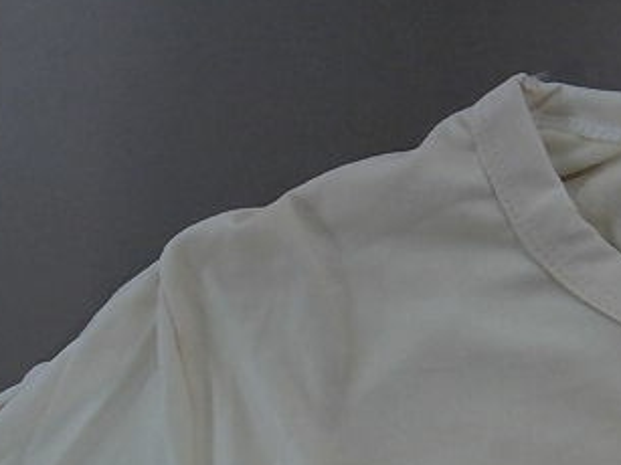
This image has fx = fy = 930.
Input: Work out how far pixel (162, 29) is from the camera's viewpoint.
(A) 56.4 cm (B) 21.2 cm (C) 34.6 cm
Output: C
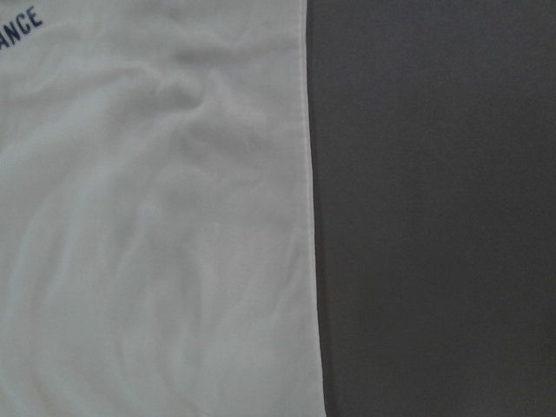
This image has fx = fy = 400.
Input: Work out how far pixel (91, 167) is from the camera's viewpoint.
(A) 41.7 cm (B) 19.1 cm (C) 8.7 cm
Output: B
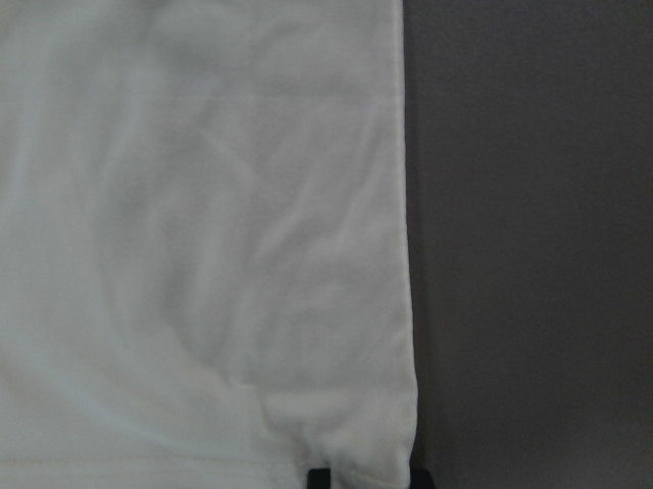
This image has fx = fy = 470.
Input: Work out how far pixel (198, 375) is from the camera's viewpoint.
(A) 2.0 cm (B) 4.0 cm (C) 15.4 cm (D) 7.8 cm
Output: C
